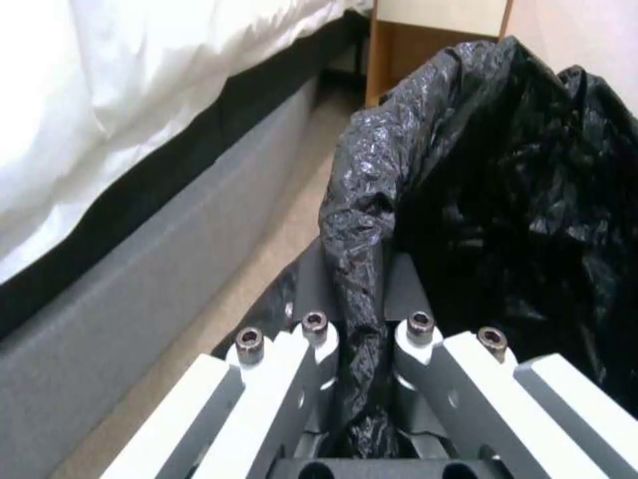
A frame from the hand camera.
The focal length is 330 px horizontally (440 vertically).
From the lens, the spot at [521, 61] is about 15.2cm away.
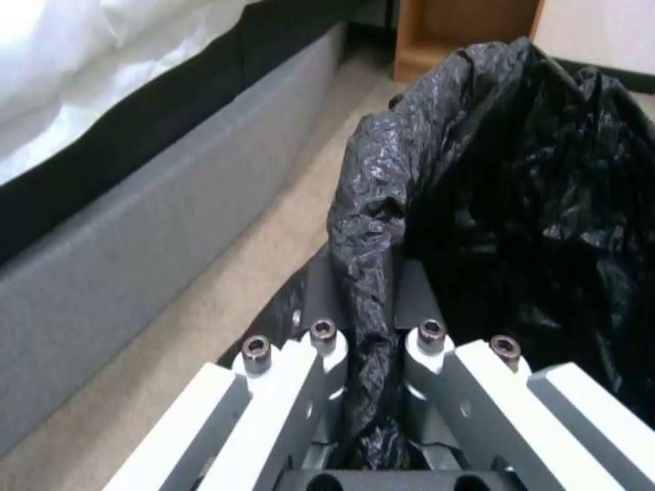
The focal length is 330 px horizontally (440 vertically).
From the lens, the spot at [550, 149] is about 17.5cm away.
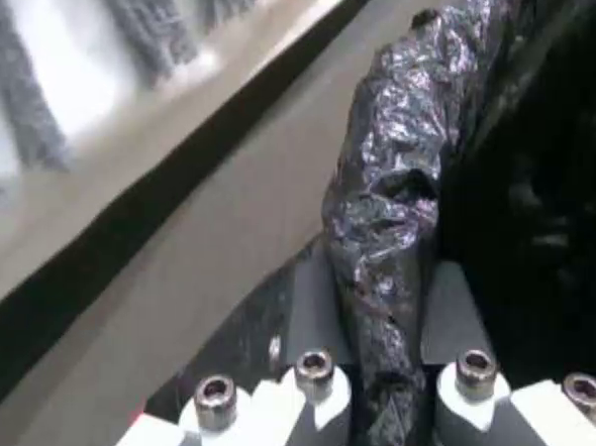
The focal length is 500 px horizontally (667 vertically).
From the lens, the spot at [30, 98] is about 23.6cm away.
